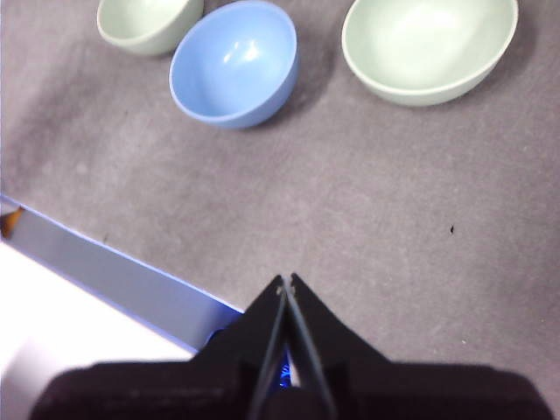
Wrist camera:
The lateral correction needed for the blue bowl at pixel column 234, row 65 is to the left.
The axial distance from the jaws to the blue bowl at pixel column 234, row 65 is 35.7 cm.
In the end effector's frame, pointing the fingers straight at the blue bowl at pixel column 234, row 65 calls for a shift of 5.8 cm left and 6.2 cm up.
